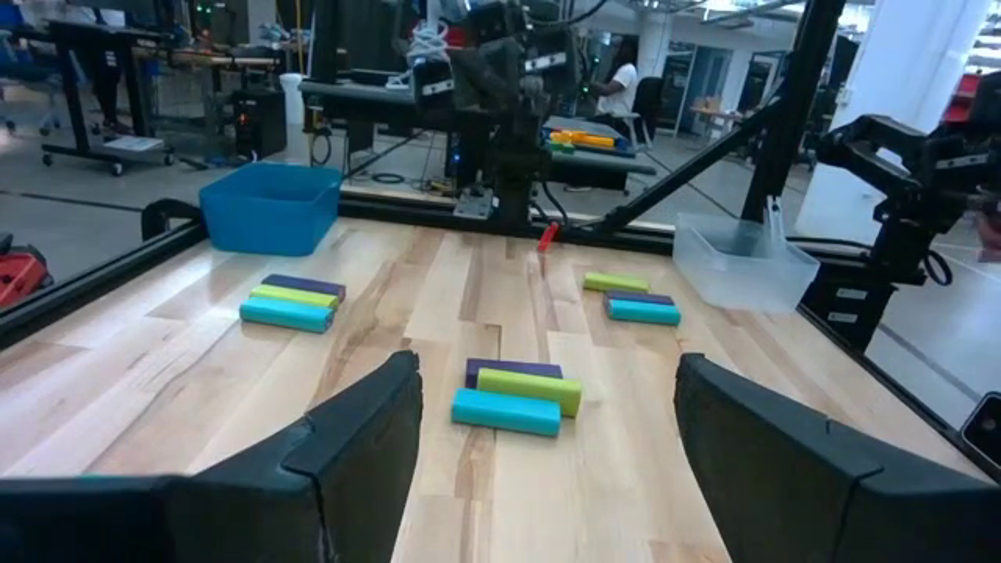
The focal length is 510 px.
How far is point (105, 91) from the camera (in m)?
3.695
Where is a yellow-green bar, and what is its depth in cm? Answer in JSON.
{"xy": [602, 282], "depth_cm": 59.6}
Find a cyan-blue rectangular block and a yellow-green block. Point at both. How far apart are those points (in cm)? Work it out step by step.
Cyan-blue rectangular block: pixel (485, 408), depth ~ 34.8 cm
Yellow-green block: pixel (554, 390), depth ~ 36.8 cm
Gap across the image ~ 5.0 cm
Depth gap = 36.8 - 34.8 = 2.0 cm
Distance = sqrt(gap across the image**2 + depth gap**2) = sqrt(5.0**2 + 2.0**2) = 5.4 cm
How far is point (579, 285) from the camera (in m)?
0.605
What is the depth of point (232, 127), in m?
4.268
